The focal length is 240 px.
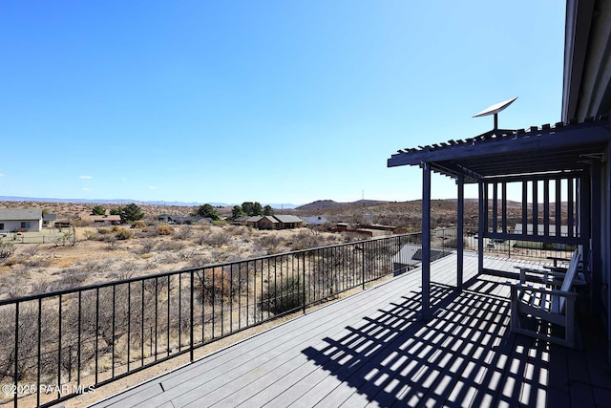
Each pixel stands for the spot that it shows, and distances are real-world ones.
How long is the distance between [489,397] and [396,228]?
22309 mm

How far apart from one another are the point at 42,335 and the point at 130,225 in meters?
29.7

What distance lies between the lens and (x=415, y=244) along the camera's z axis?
26.8 feet

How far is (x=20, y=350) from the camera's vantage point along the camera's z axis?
3.97 metres

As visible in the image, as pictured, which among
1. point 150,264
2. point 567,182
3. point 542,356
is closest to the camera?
point 542,356

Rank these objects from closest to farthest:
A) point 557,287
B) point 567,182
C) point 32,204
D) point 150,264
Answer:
1. point 557,287
2. point 567,182
3. point 150,264
4. point 32,204

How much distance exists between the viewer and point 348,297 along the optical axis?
13.6ft

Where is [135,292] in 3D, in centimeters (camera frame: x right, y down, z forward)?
(-482, 251, 689)

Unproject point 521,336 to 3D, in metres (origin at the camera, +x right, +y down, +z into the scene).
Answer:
(2.58, 1.58, 2.91)

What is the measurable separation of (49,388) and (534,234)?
300 inches

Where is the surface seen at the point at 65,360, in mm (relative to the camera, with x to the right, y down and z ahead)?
(-3911, 2550, 3973)

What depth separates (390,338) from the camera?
9.34 feet

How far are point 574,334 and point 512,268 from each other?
3990 mm

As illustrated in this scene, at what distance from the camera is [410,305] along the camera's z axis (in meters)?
3.85

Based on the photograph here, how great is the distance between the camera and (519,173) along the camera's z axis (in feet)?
15.9

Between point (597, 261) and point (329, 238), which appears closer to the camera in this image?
point (597, 261)

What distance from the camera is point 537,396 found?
1.90 m

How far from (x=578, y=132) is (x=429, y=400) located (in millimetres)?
2819

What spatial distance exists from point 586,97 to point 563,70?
0.50 m

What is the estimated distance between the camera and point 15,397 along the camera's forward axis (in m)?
1.68

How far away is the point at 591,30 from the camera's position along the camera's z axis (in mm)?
2398

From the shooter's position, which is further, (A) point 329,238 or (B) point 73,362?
(A) point 329,238

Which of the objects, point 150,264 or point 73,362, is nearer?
point 73,362
